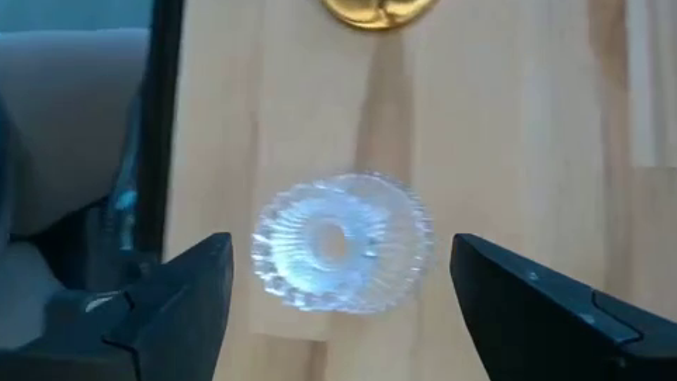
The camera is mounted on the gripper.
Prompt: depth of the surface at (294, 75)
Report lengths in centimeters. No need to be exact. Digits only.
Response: 24

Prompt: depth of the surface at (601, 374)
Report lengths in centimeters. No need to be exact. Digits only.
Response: 6

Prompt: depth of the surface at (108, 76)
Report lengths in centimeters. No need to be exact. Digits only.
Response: 51

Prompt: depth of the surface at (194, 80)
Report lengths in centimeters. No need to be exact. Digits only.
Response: 26

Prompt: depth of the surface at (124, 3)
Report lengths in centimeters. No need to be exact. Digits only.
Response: 121

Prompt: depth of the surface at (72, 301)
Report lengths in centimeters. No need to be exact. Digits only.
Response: 20

